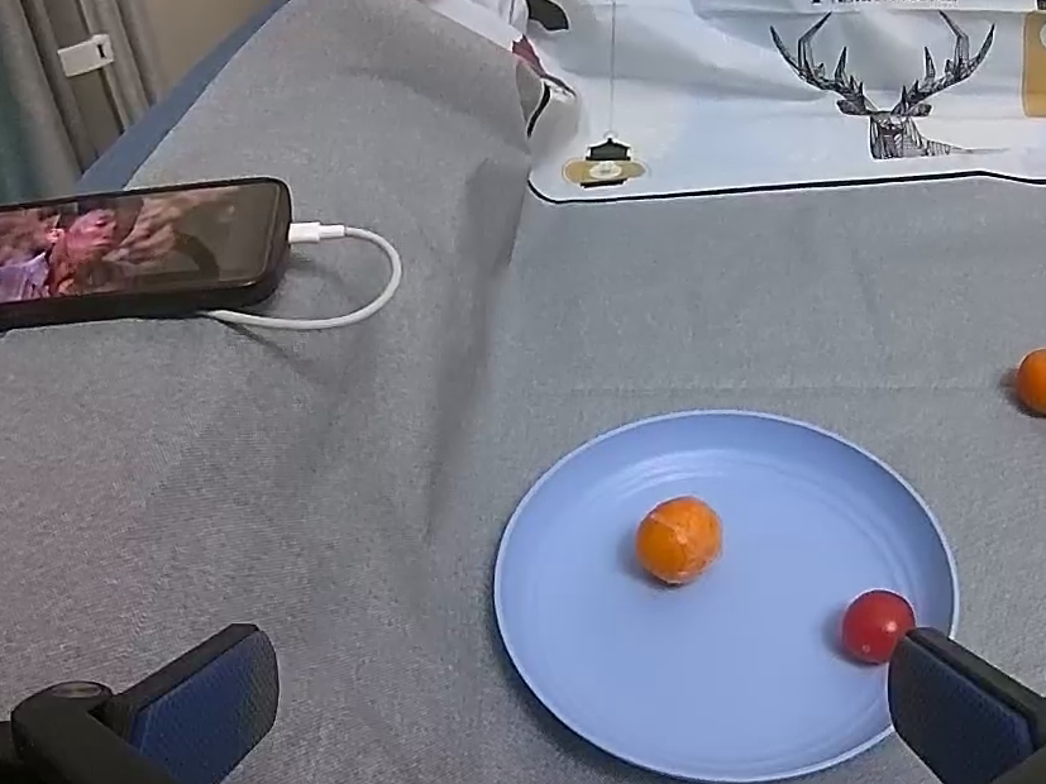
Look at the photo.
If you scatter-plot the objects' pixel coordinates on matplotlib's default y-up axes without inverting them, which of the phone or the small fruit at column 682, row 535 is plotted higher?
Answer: The small fruit.
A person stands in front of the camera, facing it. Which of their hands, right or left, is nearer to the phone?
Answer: Right.
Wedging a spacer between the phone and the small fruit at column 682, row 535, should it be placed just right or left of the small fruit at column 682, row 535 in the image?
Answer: Left.
